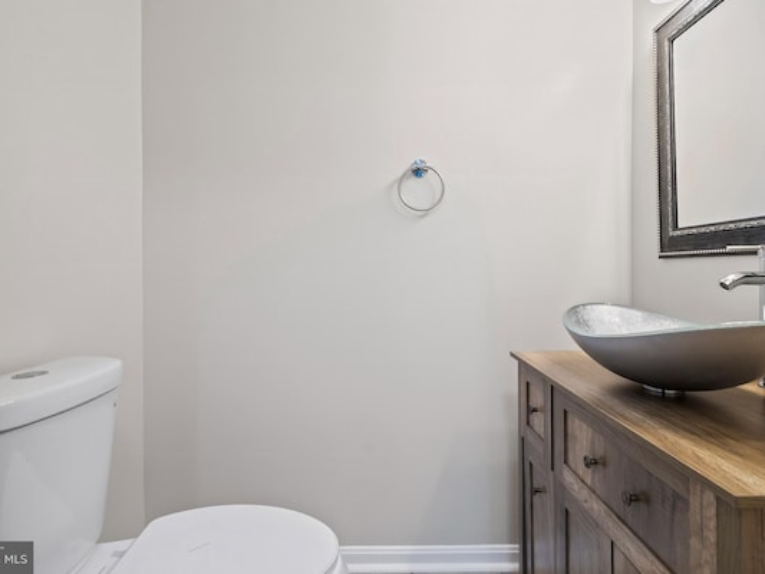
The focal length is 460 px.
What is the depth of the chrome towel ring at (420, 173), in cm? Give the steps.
Endpoints: (437, 169), (403, 207)
Real size ~ 17.2 cm
Size in the image = sqrt((437 - 403)**2 + (207 - 169)**2) = 51 px
Depth = focal length * real size / size in the image = 460 * 17.2 / 51 = 155.1 cm
